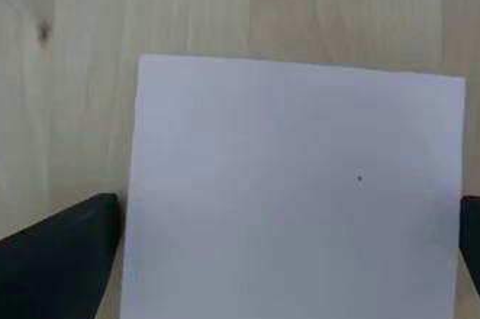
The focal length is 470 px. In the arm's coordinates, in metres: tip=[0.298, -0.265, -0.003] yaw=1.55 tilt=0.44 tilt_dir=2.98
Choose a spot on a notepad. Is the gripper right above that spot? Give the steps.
Notepad: at (293, 218)
Where the gripper would land: (285, 224)
Offset right in the image ≈ 0.000 m
Offset up in the image ≈ 0.003 m
Image right, in the arm's axes = (cos(yaw), sin(yaw)) = (cos(1.55), sin(1.55)) = (0.021, 1.000)
Image up, in the arm's axes = (-sin(yaw), cos(yaw)) = (-1.000, 0.021)
Move = offset right × image right + offset up × image up = 0.000 × (0.021, 1.000) + 0.003 × (-1.000, 0.021) = (-0.003, 0.000) m
New position = tip + move = (0.298, -0.265) + (-0.003, 0.000) = (0.295, -0.265) m
Length of the move = √((-0.003)² + 0.000²) = 0.003 m
Lined up (within 0.02 m)? 0.003 < 0.02, so yes
